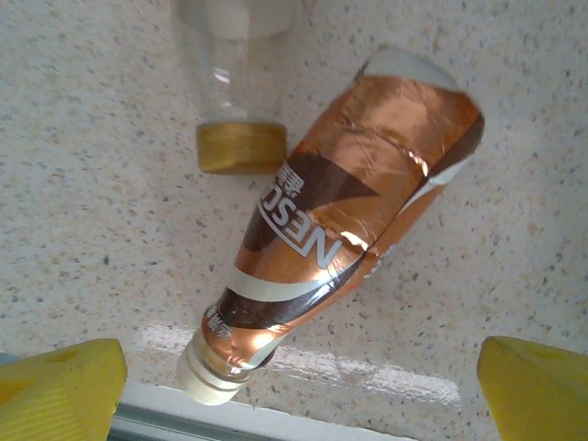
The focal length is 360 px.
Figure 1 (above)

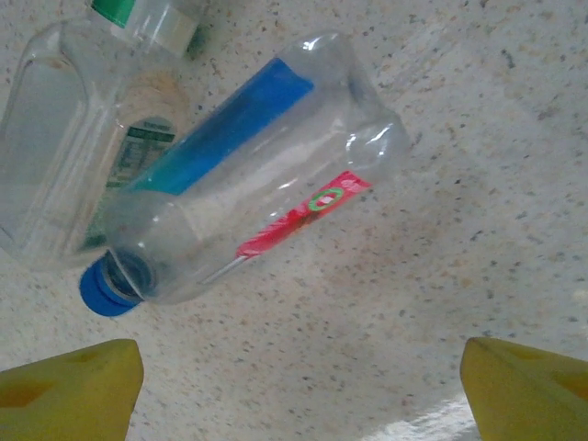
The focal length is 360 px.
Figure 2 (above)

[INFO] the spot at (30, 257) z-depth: 16.3 centimeters
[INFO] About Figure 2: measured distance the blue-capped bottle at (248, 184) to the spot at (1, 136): 12.6 centimeters
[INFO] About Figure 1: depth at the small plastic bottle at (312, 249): 12.4 centimeters
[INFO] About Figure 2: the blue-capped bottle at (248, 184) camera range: 12.3 centimeters
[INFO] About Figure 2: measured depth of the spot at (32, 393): 7.0 centimeters
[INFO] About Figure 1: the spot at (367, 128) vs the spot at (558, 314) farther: the spot at (558, 314)
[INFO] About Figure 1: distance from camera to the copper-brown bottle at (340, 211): 12.0 centimeters
